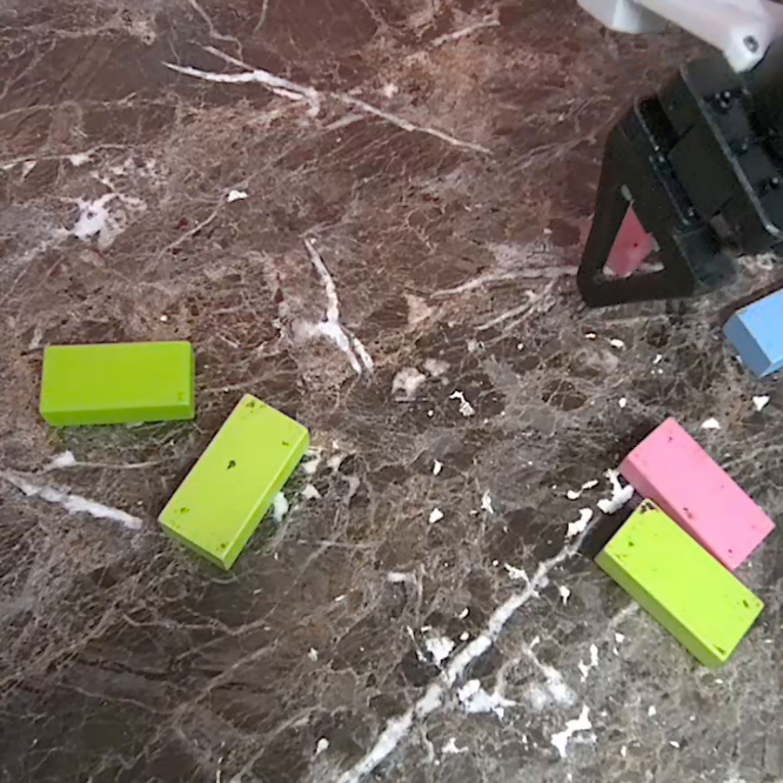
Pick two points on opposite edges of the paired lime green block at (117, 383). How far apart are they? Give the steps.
True size ≈ 5.9 cm
Opposite edges: (41, 386), (193, 381)
Size in the image = √((193 − 41)² + (386 − 381)²) = 152 px
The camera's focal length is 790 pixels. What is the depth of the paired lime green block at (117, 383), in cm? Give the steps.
Distance = focal length × true size / size in the image = 790 × 5.9 / 152 = 30.7 cm
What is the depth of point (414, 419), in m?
0.344
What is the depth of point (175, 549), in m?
0.311
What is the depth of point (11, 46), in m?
0.396
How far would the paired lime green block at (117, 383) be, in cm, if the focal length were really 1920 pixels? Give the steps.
Distance = focal length × true size / size in the image = 1920 × 5.9 / 152 = 74.5 cm
